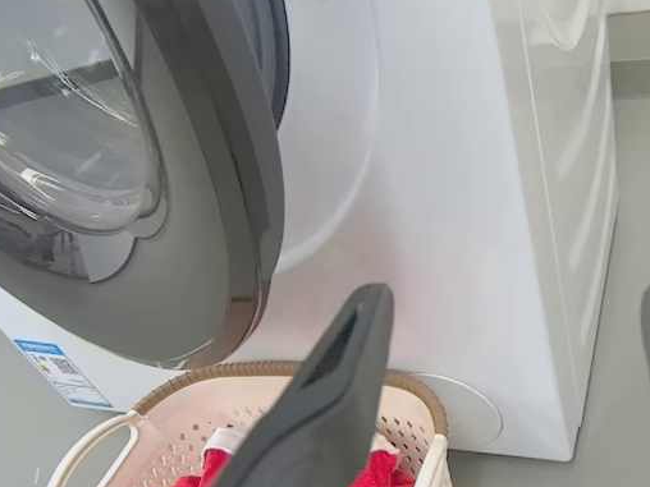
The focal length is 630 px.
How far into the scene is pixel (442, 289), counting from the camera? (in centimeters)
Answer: It's about 44.3 cm away.
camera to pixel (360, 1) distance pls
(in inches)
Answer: Around 13.6 in.
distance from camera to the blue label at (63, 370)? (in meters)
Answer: Estimated at 0.773 m.
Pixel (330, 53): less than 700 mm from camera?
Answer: yes
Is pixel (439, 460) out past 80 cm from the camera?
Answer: no
